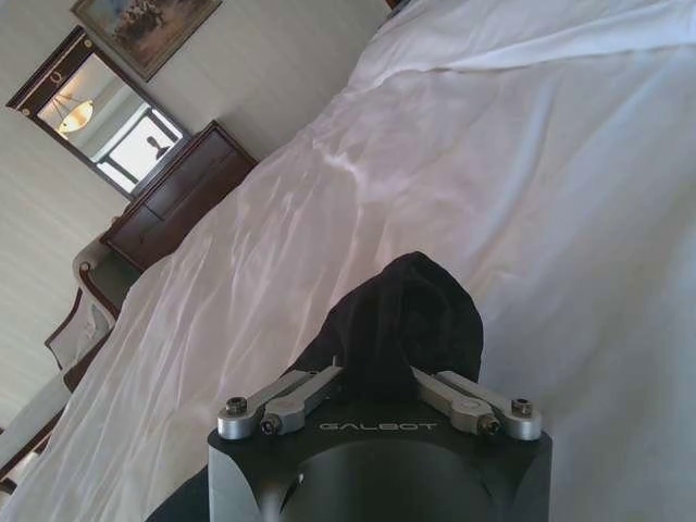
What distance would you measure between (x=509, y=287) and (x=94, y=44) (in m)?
3.55

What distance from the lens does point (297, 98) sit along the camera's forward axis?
335.7 centimetres

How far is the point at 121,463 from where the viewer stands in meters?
0.57

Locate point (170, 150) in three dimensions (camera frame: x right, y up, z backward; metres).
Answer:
(-1.332, 0.886, -3.269)

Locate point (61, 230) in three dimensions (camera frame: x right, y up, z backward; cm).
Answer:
(-219.3, 27.9, -329.6)

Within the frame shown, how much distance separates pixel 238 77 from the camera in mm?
3221

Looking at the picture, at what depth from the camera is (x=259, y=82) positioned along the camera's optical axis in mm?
3262

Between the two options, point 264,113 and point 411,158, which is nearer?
point 411,158

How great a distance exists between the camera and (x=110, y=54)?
2.98 meters

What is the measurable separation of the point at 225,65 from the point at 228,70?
0.121 ft

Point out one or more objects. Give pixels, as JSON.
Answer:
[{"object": "black cloth", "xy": [407, 314]}]

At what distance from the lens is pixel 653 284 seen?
0.22 meters

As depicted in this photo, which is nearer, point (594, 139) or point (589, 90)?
point (594, 139)

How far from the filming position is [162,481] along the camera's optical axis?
410 millimetres

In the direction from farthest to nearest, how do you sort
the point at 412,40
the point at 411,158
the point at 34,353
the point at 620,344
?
the point at 34,353 > the point at 412,40 > the point at 411,158 > the point at 620,344

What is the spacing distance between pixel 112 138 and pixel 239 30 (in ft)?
4.05

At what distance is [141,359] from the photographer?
0.80 m

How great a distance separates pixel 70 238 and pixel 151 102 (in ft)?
4.10
